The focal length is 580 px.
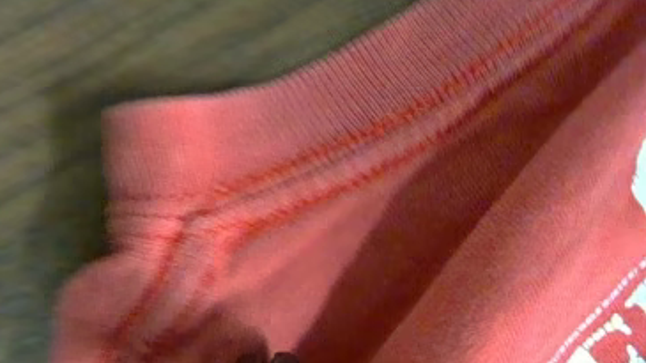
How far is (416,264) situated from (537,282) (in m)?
0.021

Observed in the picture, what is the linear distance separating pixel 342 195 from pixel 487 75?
0.037m

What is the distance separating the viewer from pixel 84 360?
0.101 m

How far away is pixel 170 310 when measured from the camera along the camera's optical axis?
0.103m

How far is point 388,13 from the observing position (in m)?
0.115

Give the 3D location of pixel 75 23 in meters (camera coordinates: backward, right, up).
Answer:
(-0.102, -0.046, 0.029)

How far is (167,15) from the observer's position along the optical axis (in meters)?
0.106

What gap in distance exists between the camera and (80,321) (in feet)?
0.332

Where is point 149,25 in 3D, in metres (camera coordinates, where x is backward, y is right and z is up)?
(-0.105, -0.033, 0.029)

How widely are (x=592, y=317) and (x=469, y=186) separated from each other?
37mm

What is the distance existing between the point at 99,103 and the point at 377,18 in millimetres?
56

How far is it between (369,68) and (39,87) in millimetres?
62

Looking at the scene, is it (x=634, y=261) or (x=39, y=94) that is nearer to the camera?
(x=39, y=94)

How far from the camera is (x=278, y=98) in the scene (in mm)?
109

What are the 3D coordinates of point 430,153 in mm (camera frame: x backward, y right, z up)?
(-115, 21, 6)

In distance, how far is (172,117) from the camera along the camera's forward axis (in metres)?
0.103

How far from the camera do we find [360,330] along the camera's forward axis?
111 mm

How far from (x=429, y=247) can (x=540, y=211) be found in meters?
0.021

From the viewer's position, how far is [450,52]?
115mm

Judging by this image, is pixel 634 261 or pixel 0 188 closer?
pixel 0 188
